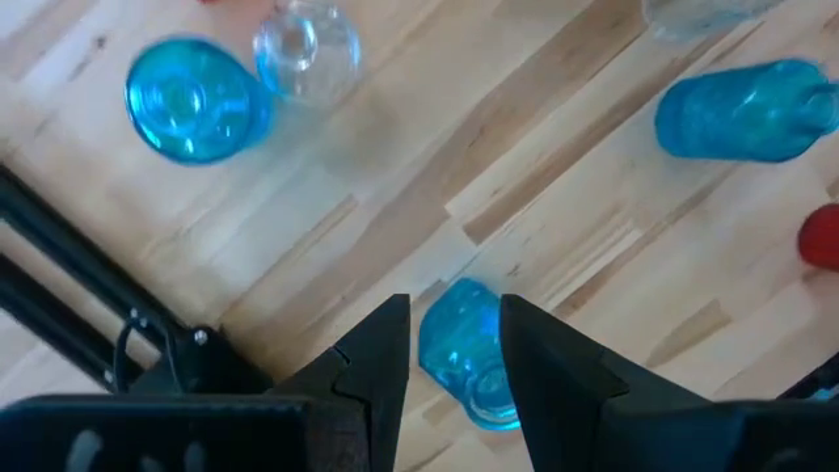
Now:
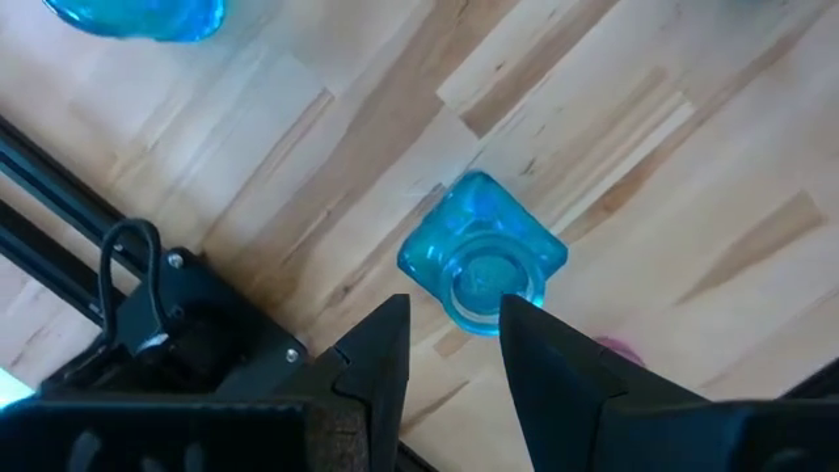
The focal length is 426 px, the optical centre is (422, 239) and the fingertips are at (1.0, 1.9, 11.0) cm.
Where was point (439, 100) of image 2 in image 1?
[447, 212]
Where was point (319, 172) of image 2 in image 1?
[337, 263]
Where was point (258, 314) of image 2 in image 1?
[271, 381]
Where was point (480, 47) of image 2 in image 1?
[482, 175]
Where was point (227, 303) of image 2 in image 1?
[244, 375]
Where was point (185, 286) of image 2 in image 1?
[203, 359]
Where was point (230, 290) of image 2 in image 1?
[245, 361]
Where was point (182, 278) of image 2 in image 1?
[201, 351]
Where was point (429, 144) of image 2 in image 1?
[435, 247]
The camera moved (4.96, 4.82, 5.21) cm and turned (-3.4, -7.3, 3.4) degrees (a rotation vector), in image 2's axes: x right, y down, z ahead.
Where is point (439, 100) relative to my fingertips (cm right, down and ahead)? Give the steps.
Match in image 1: (447, 212)
Lens distortion: small
Without the rotation = (447, 212) rotated by (3.4, 7.3, -3.4) degrees = (500, 183)
Parallax in y = 183 - 100 = 83 px
Pixels from centre = 183 - 239 = -56 px
Depth = (focal length * move down - pixels from centre * move ahead) / parallax = (426 * 4.82 - (-56) * 5.21) / 83 = (2053.32 - (-291.76)) / 83 = 2345.08 / 83 = 28.3 cm
Right of the camera = (x - centre x) * depth / focal length = (439 - 422) * 28.3 / 426 = 1.1 cm
Down from the camera = (y - centre y) * depth / focal length = (100 - 239) * 28.3 / 426 = -9.2 cm
From the fingertips = (right, down, depth) - fingertips = (1.1, -9.2, 28.3) - (1.0, 1.9, 11.0) = (0.1, -11.1, 17.3) cm
Would closing now pinch that exact spot? no
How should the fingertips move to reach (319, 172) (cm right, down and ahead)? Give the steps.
Match in image 1: (337, 263)
Lens distortion: small
Without the rotation = (337, 263) rotated by (3.4, 7.3, -3.4) degrees = (393, 241)
Parallax in x = 393 - 319 = 74 px
Pixels from centre = 393 - 422 = -29 px
Depth = (focal length * move right - pixels from centre * move ahead) / parallax = (426 * 4.96 - (-29) * 5.21) / 74 = (2112.96 - (-151.09)) / 74 = 2264.05 / 74 = 30.6 cm
Right of the camera = (x - centre x) * depth / focal length = (319 - 422) * 30.6 / 426 = -7.4 cm
Down from the camera = (y - centre y) * depth / focal length = (172 - 239) * 30.6 / 426 = -4.8 cm
From the fingertips = (right, down, depth) - fingertips = (-7.4, -4.8, 30.6) - (1.0, 1.9, 11.0) = (-8.4, -6.7, 19.6) cm
Would closing now pinch that exact spot? no
